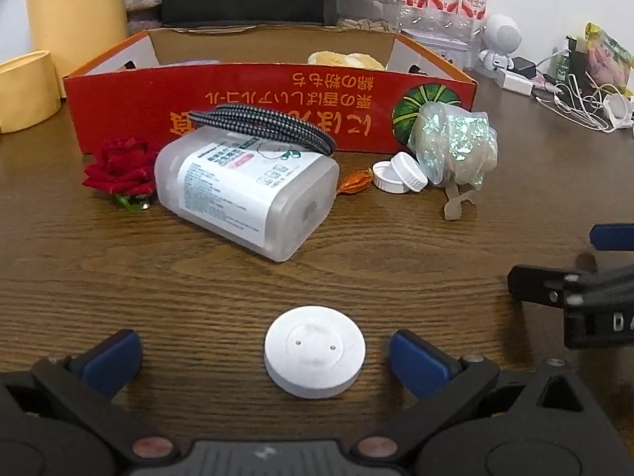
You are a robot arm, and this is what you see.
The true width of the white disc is 1.6 inches.
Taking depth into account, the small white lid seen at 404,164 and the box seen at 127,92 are 8.2 inches apart.
